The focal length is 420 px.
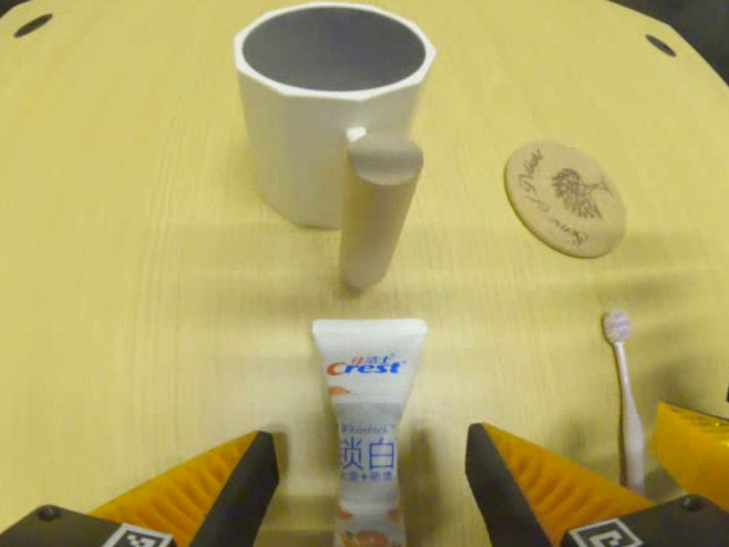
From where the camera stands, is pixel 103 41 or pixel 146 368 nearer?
pixel 146 368

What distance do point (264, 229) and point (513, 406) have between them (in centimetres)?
20.4

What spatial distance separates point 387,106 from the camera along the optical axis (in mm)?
168

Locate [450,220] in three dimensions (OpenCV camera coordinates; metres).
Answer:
(0.059, -0.041, 0.275)

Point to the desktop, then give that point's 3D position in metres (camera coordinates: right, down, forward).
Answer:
(63,247), at (-0.214, -0.020, 0.234)

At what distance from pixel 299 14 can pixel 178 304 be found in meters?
0.206

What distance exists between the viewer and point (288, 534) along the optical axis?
0.189 meters

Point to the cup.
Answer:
(329, 113)

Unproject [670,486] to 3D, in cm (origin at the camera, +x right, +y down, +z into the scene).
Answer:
(23.9, 19.2, 21.2)

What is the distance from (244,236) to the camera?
256mm

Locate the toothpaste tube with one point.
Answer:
(367, 465)

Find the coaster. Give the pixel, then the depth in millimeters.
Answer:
(564,197), 295 millimeters

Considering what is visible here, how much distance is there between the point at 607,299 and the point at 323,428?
0.225 m

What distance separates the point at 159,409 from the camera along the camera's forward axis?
209 mm

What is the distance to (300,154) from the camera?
0.632ft

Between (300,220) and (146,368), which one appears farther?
(300,220)

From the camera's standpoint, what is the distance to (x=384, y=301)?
249 mm

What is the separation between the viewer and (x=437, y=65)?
33.9 cm

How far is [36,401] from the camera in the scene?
7.57 inches

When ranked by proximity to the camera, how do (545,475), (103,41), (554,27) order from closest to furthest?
(545,475) → (103,41) → (554,27)

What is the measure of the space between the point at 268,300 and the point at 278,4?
0.381 meters
